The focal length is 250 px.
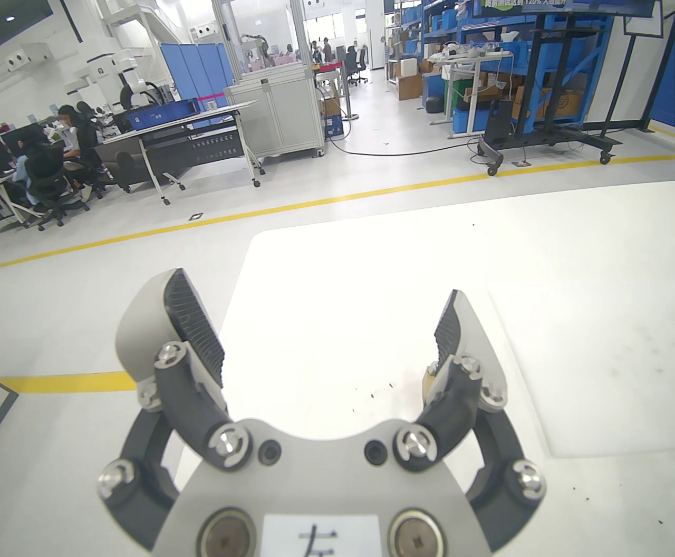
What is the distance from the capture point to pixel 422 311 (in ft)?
1.109

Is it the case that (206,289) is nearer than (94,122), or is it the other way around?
(206,289)

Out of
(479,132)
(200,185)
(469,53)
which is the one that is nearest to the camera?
(469,53)

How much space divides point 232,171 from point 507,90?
2.972 metres

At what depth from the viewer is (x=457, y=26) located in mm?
2878

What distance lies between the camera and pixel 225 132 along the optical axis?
246.0cm

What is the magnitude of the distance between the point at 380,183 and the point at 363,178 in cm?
20.3

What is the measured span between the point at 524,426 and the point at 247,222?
2152 mm

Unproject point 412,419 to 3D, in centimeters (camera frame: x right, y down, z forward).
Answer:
(8.6, 14.4, 25.3)

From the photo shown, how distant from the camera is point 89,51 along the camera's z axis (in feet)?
14.444

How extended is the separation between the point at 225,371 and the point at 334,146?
10.612ft

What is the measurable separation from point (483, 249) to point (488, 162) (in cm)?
231.7

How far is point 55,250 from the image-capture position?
241.8 centimetres

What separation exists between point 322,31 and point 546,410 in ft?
25.071

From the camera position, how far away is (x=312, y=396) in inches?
11.24

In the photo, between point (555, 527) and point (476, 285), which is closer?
point (555, 527)

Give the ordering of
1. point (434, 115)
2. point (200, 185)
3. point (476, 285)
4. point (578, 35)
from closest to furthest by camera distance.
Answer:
point (476, 285) < point (578, 35) < point (200, 185) < point (434, 115)

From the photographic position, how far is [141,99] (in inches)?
117.49

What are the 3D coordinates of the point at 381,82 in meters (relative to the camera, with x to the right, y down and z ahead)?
(1.233, -4.555, 5.662)

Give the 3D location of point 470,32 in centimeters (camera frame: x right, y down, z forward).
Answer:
(173.1, -299.8, 280.6)

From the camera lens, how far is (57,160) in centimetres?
266.4

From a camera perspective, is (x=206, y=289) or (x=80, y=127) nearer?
(x=206, y=289)

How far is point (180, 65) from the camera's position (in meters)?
5.137
